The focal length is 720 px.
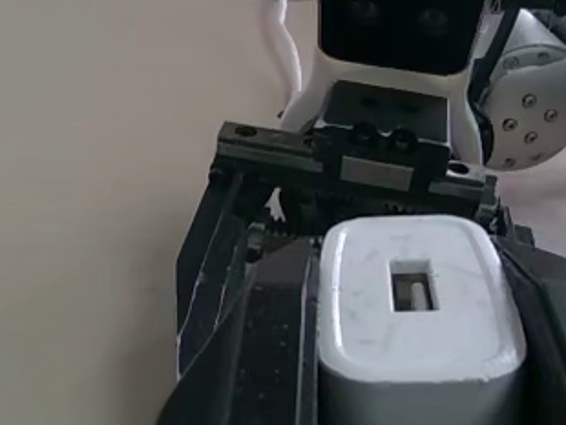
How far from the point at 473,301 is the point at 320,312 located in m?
0.017

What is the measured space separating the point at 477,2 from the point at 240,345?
0.386ft

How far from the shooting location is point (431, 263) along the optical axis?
0.086 metres

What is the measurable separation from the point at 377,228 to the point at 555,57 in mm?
205

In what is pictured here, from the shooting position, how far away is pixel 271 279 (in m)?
0.082

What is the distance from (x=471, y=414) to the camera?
71mm

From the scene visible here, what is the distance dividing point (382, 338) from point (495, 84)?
0.214 meters

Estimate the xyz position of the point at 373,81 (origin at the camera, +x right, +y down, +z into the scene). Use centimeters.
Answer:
(2.4, -3.4, 18.8)

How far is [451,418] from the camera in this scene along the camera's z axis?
0.233ft

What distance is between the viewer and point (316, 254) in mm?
90

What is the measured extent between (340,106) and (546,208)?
0.531 feet

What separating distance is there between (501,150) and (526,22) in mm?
52

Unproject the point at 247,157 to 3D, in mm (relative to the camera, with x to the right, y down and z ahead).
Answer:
(-9, -14, 187)

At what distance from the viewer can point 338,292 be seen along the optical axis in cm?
8.2

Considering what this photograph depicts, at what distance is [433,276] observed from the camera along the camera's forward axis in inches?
3.29

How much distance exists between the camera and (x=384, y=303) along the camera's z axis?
8.0cm

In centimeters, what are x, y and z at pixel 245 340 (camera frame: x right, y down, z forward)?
(-0.4, 1.2, 7.1)

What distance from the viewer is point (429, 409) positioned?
0.232 feet
